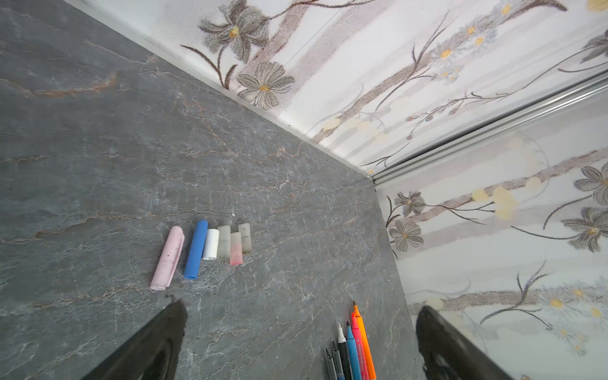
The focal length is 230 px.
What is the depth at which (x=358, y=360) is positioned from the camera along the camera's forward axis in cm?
40.4

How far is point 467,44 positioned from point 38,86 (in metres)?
0.642

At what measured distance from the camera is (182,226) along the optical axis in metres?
0.259

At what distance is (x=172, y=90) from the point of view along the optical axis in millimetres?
306

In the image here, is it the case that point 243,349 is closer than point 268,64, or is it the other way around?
point 243,349

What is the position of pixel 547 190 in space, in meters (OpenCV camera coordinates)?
(0.634, 0.002, 0.613)

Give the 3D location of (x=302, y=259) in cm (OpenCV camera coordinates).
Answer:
(-0.2, 11.0, 39.9)

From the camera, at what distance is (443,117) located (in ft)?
2.175

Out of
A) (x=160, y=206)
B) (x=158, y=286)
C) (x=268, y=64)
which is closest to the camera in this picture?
(x=158, y=286)

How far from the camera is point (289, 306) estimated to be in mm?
341

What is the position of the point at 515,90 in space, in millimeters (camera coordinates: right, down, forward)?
(559, -246, 613)

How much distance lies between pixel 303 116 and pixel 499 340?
2.430ft

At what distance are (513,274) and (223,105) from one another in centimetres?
80.6

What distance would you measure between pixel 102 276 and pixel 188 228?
3.27 inches

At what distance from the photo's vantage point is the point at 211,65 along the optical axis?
379 mm

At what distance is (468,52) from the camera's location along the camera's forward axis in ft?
1.555

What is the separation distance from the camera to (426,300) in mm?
741

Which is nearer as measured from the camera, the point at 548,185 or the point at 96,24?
the point at 96,24

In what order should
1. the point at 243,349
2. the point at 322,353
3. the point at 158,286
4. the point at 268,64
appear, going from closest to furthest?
the point at 158,286, the point at 243,349, the point at 322,353, the point at 268,64

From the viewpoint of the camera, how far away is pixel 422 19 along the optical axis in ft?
1.276

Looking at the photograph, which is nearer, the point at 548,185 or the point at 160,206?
the point at 160,206

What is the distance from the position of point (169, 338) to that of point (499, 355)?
84.9 cm

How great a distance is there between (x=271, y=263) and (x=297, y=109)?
0.319 m
